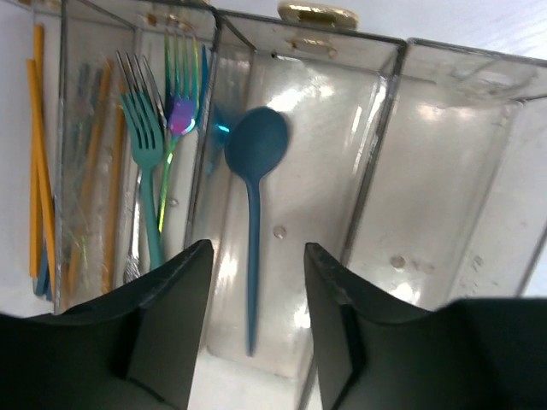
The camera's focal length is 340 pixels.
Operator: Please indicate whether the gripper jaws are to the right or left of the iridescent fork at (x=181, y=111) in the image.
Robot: right
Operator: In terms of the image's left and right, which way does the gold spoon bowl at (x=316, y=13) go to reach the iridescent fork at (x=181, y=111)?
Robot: left
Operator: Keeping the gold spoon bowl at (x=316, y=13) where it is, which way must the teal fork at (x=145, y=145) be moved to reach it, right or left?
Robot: right
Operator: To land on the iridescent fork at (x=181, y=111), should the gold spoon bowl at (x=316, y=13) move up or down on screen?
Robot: down
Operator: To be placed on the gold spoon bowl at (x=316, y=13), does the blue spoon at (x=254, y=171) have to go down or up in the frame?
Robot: up
